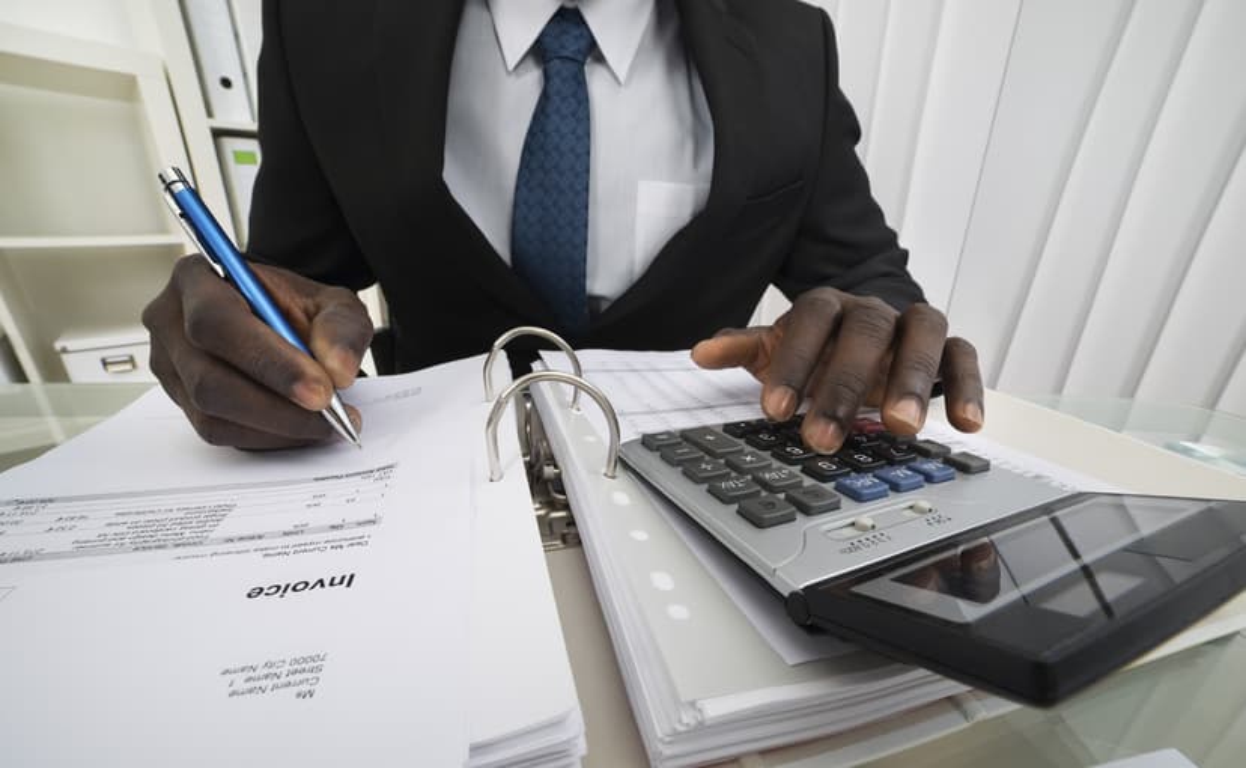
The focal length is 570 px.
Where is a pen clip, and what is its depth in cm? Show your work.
Location: (182, 217)
Opposite edges: (163, 172), (217, 276)
Size in the image = sqrt((217 - 163)**2 + (276 - 172)**2) = 117 px
True size ~ 4.8 cm
Distance from the camera = focal length * true size / size in the image = 570 * 4.8 / 117 = 23.4 cm
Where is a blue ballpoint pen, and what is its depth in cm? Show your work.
Location: (238, 277)
Opposite edges: (163, 172), (361, 446)
Size in the image = sqrt((361 - 163)**2 + (446 - 172)**2) = 338 px
True size ~ 13.6 cm
Distance from the camera = focal length * true size / size in the image = 570 * 13.6 / 338 = 22.9 cm
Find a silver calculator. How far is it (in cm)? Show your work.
Location: (825, 494)
Opposite edges: (623, 458), (1066, 494)
Size in the image = sqrt((1066 - 623)**2 + (494 - 458)**2) = 444 px
True size ~ 14.0 cm
Distance from the camera = focal length * true size / size in the image = 570 * 14.0 / 444 = 18.0 cm
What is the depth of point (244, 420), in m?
0.211
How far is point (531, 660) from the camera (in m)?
0.132
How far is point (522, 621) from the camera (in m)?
0.140
